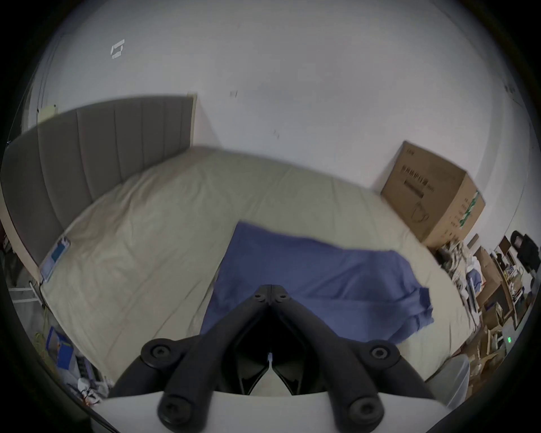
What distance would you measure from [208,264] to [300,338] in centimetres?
29.0

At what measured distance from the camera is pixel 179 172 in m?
0.596

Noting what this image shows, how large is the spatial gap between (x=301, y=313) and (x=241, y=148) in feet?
3.658

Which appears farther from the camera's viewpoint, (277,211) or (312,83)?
(312,83)

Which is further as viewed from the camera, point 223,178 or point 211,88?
point 211,88

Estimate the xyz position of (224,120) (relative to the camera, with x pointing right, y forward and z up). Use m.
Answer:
(-0.306, 0.916, 0.647)

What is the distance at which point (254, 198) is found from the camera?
0.550 m

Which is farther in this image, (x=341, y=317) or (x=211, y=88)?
(x=211, y=88)

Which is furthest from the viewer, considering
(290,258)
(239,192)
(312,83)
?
(312,83)

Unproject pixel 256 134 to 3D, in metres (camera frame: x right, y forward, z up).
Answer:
(-0.097, 0.968, 0.544)

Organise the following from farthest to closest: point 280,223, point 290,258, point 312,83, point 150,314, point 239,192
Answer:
1. point 312,83
2. point 239,192
3. point 280,223
4. point 290,258
5. point 150,314

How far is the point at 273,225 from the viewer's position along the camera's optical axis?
1.505 feet

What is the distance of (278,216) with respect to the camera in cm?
49.9

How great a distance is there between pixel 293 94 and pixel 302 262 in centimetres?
95.8

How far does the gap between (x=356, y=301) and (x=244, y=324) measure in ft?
1.129

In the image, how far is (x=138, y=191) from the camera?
43.1 cm

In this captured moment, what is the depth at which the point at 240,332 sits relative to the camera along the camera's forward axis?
6.1cm

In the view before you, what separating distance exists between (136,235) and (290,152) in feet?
3.216

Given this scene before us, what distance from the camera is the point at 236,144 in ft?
3.332

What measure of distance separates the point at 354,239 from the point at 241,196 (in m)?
0.415

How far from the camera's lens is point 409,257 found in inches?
19.56

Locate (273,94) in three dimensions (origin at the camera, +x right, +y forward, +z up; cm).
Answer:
(1.6, 79.6, 75.7)

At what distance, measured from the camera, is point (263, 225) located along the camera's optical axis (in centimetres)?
44.8
